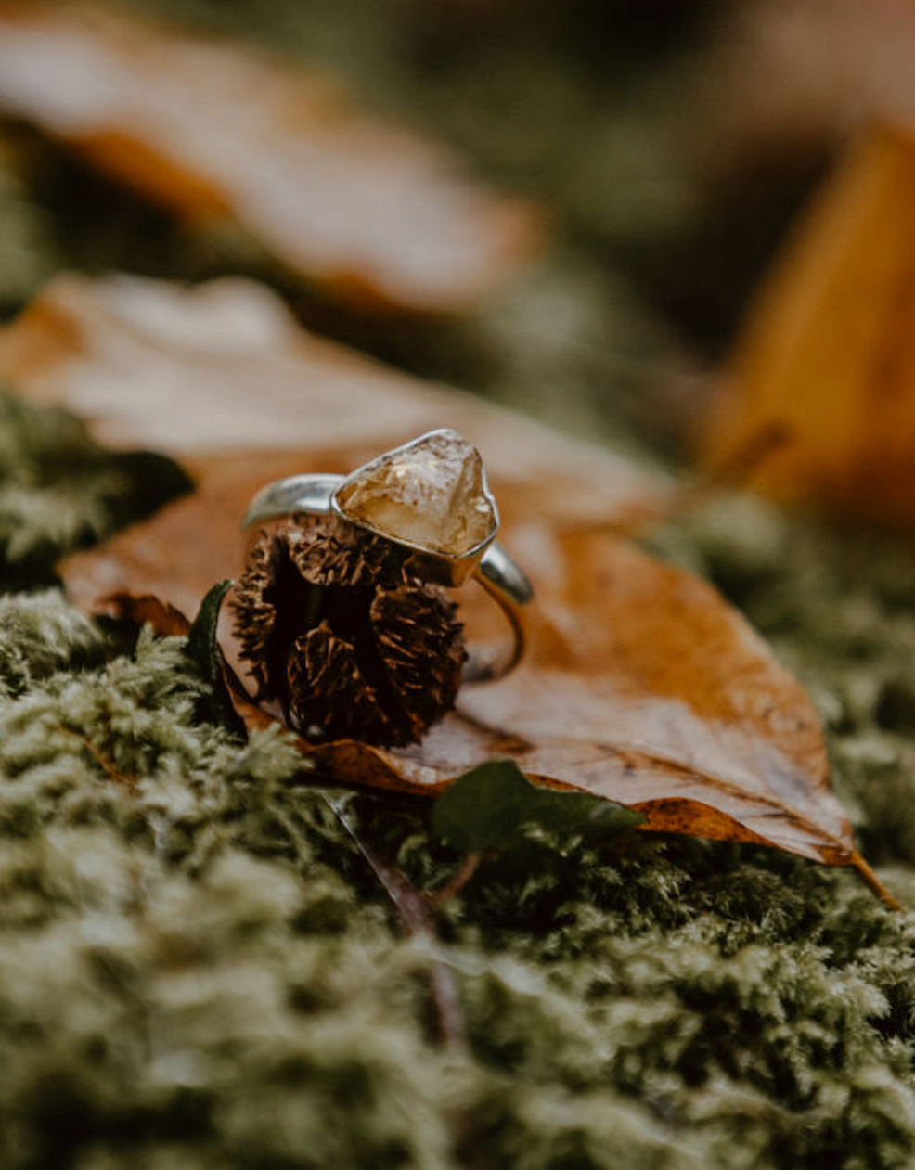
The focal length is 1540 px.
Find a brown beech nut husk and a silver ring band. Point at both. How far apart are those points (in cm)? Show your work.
Brown beech nut husk: at (346, 635), depth ≈ 12.0 cm
Silver ring band: at (483, 566), depth ≈ 12.6 cm
Gap in the image plane ≈ 1.2 cm
Depth gap = 12.6 − 12.0 = 0.6 cm
Straight-line distance = √(gap in the image plane² + depth gap²) = √(1.2² + 0.6²) = 1.3 cm
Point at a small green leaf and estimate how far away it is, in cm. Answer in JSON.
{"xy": [519, 811], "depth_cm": 11.0}
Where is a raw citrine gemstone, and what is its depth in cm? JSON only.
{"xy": [425, 495], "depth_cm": 11.7}
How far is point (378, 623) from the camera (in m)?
0.12
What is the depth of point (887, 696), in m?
0.16
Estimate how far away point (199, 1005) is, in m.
0.09
